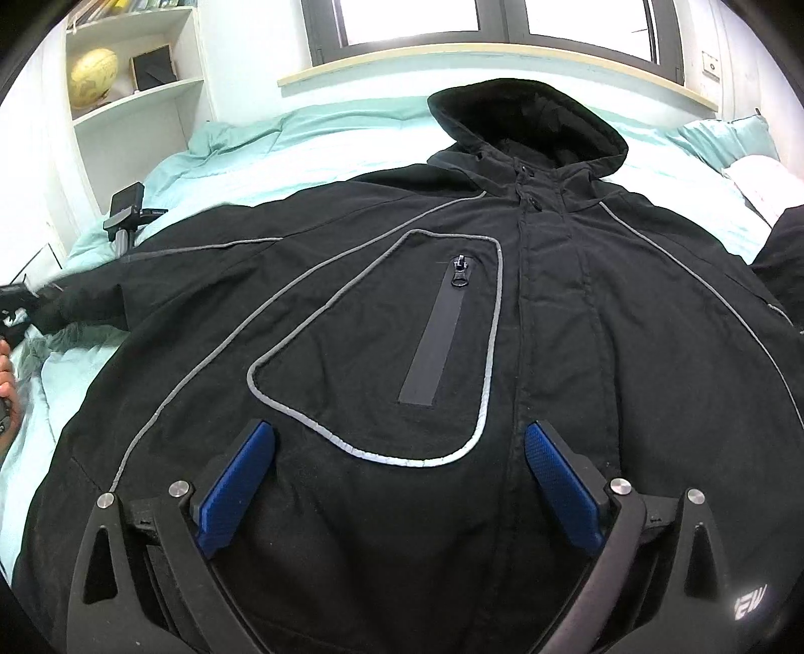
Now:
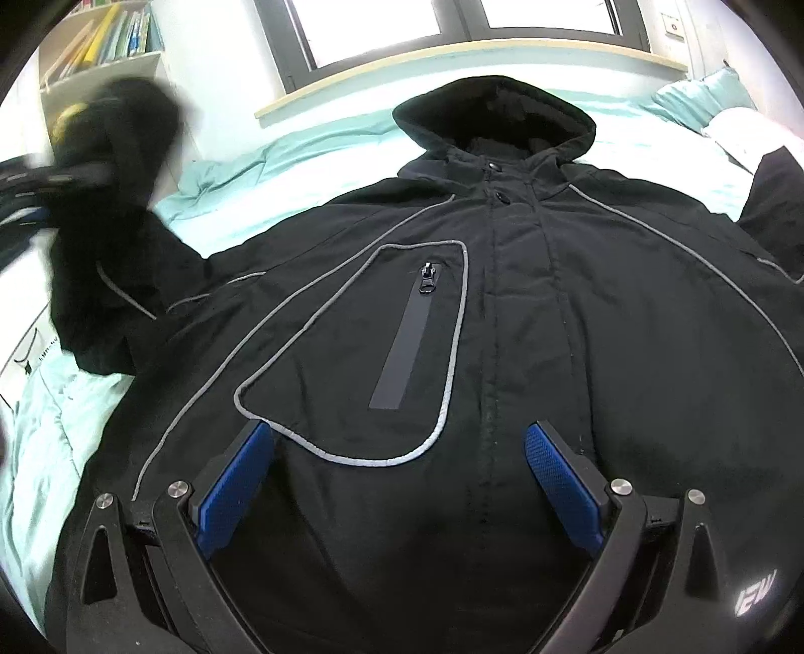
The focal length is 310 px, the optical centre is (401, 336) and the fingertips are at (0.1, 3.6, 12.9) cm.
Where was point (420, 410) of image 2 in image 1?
[455, 410]
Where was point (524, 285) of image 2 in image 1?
[558, 294]
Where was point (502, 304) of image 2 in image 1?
[537, 310]
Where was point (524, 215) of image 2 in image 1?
[555, 224]
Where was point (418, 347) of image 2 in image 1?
[451, 342]
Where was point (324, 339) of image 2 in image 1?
[347, 320]
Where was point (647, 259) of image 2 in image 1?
[669, 287]
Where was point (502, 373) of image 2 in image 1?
[537, 380]
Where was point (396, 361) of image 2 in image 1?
[427, 355]
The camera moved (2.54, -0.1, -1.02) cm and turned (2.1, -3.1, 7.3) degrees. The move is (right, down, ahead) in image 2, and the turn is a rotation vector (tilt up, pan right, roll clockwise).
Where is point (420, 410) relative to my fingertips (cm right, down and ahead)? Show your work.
Same point in image 1: (455, 410)
Lens distortion: small
Without the rotation = (455, 410) rotated by (-2.1, 3.1, -7.3) degrees = (483, 414)
Shift in x = 483 - 420 = 63 px
Pixels from centre = 483 - 401 = 82 px
Depth = (focal length * move right - pixels from centre * move ahead) / shift = (310 * 2.54 - 82 * (-1.02)) / 63 = (787.4 - (-83.64)) / 63 = 871.04 / 63 = 13.8 cm
Right of the camera = (x - centre x) * depth / focal length = (420 - 401) * 13.8 / 310 = 0.8 cm
Down from the camera = (y - centre y) * depth / focal length = (410 - 336) * 13.8 / 310 = 3.3 cm
From the fingertips = (right, down, depth) - fingertips = (0.8, 3.3, 13.8) - (0.1, 3.6, 12.9) = (0.7, -0.3, 0.9) cm
Is that point where the fingertips would close? maybe
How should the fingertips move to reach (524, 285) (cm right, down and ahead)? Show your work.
Same point in image 1: (558, 294)
Lens distortion: too large to triangulate
Depth by eye ~ 17.6 cm
Right of the camera ~ 7.5 cm
Down from the camera ~ -3.0 cm
From the fingertips = (right, down, depth) - fingertips = (7.5, -3.0, 17.6) - (0.1, 3.6, 12.9) = (7.4, -6.6, 4.7) cm
Is that point where the fingertips would close? no
